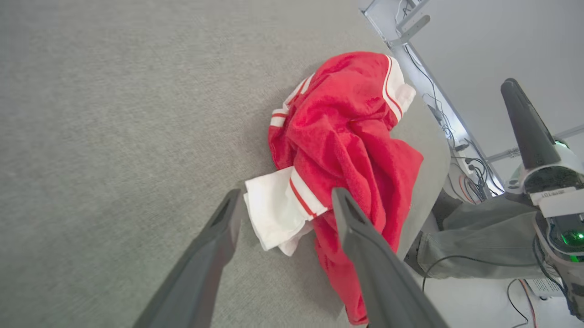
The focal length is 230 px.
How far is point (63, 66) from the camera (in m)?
0.170
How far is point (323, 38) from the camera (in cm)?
37.2
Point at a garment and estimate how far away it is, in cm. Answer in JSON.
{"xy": [335, 119], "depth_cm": 22.2}
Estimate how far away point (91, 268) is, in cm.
13.4
